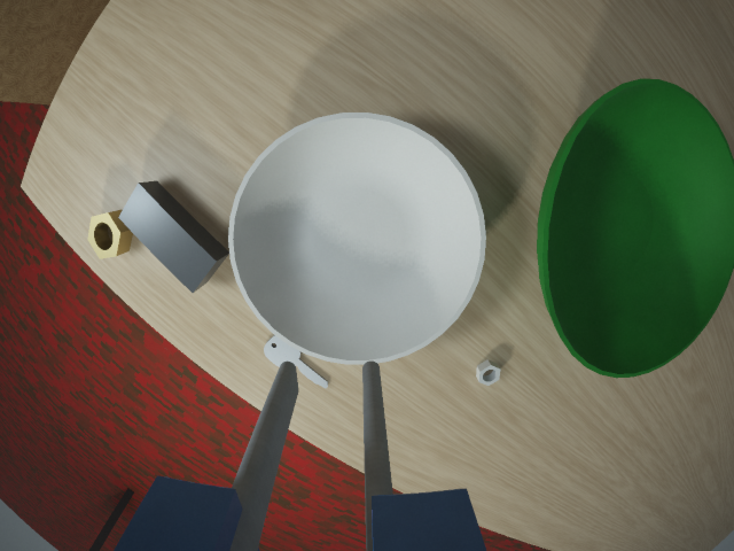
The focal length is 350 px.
Please tell me whether the block at (172, 234) or pixel (353, 406) is farther from the camera. pixel (353, 406)
Tell me the distance from the viewpoint to the bowl at (357, 238). (Unit: millimetres) Number only. 214
What's the camera depth reading for the nut at (491, 377), in millimetres? Number only. 243
What's the camera depth reading for the key at (291, 355), in millimetres? Number only. 240
